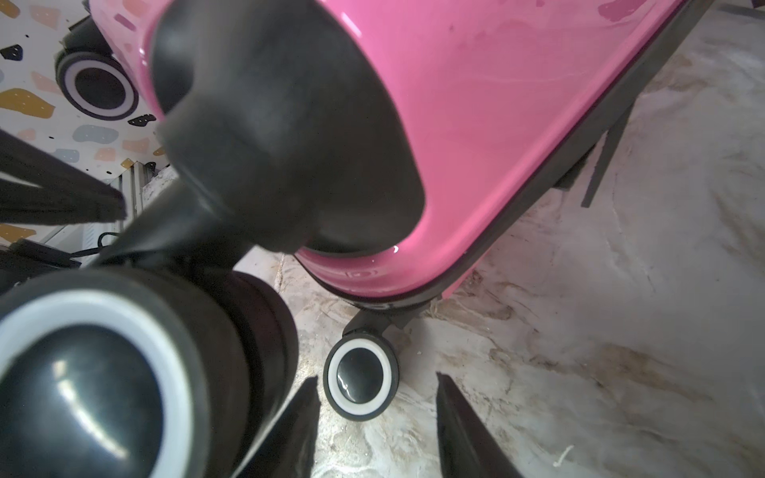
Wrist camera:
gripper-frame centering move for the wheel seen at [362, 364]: It's 1 centimeter to the left and 7 centimeters down.
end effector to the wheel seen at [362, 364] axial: 6 centimeters.
